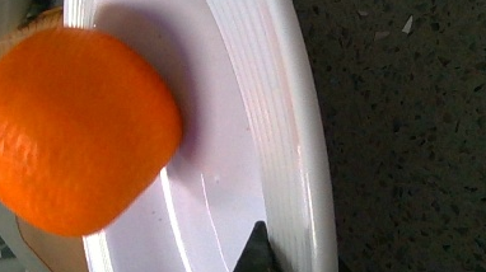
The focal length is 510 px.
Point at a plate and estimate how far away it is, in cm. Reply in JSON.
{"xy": [238, 57], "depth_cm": 10.0}
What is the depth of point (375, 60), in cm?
12.8
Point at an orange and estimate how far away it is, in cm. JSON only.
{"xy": [71, 121], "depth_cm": 14.9}
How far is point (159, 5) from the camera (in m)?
0.162
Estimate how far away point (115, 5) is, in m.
0.184
